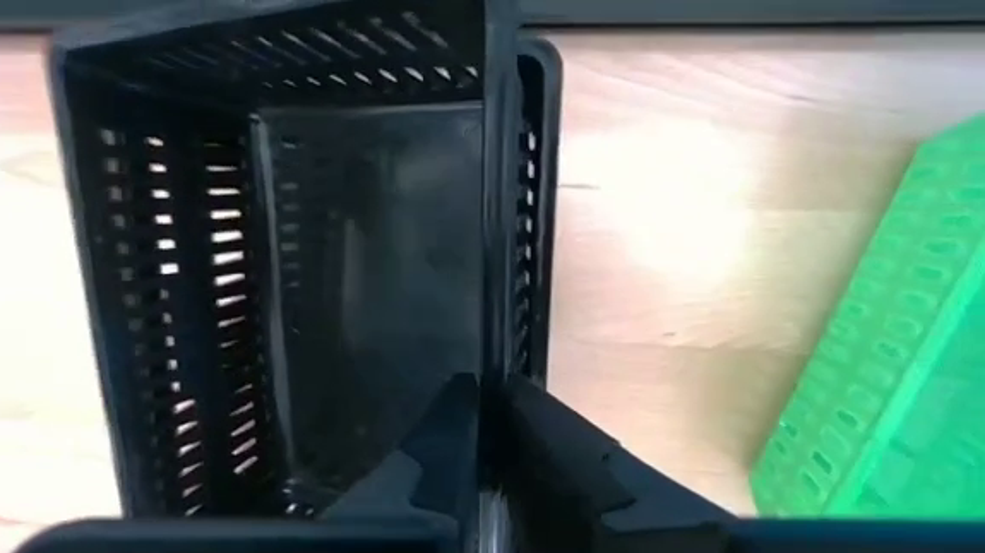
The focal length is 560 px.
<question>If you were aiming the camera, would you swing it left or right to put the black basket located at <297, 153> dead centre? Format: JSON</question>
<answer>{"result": "left"}</answer>
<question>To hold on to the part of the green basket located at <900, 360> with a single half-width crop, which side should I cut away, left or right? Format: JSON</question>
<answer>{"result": "left"}</answer>
